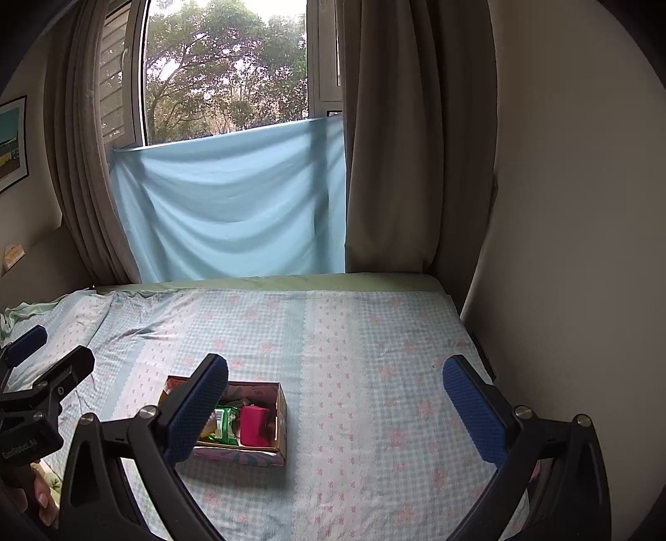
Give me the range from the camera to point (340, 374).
67.7 cm.
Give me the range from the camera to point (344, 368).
69.3 cm.
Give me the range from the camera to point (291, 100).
86.0 cm.
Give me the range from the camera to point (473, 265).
96.3 cm.
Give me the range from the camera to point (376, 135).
73.9 cm.
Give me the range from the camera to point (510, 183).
66.9 cm.
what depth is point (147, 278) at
The camera is 125.3 cm from point (147, 278).
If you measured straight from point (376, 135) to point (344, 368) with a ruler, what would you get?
The distance is about 74.7 cm.
